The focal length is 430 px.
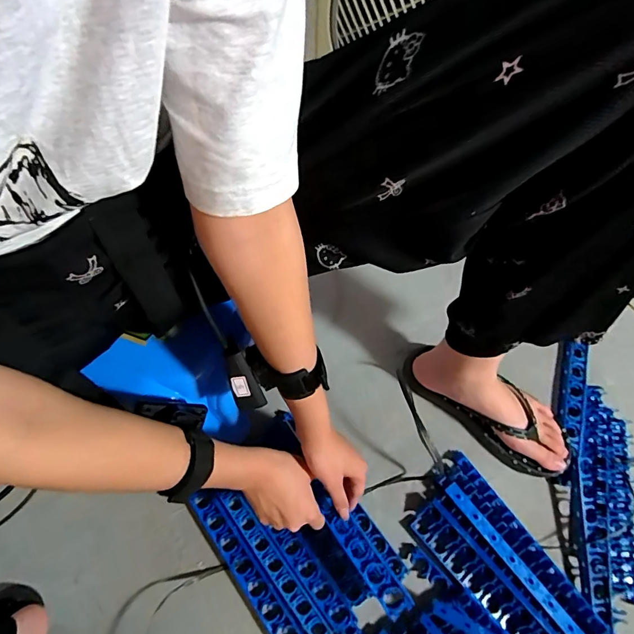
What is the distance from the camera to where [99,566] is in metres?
0.542

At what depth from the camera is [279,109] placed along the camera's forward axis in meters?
0.241

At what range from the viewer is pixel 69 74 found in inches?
7.72

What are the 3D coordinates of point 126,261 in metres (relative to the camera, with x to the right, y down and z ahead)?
(-0.147, -0.043, 0.323)

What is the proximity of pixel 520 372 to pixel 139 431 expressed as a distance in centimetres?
52.7

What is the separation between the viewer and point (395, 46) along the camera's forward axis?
268 mm

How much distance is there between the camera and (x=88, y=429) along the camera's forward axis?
28.0cm

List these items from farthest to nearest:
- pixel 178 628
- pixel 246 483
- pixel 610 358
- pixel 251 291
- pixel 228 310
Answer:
pixel 610 358 > pixel 178 628 > pixel 228 310 > pixel 246 483 > pixel 251 291

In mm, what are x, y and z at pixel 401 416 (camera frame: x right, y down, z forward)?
(121, 146, 620)

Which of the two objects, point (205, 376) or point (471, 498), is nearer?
point (205, 376)

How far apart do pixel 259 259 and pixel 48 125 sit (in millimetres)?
144

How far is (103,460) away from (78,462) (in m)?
0.018

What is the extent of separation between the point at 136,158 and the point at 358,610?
0.565 metres

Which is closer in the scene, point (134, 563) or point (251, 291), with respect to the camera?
point (251, 291)

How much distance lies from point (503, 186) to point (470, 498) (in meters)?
0.440

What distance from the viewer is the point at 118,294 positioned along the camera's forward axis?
34.3 cm

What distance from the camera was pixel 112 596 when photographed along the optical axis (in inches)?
20.79

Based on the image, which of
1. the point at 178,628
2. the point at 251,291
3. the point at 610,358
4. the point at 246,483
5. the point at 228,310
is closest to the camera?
the point at 251,291

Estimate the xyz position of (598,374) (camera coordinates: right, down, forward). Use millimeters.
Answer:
(423, 87, 659)

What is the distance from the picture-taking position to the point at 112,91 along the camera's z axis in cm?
19.4

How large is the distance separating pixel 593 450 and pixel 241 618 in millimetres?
525

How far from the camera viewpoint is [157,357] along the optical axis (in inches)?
17.94

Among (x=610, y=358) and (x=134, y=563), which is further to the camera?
(x=610, y=358)
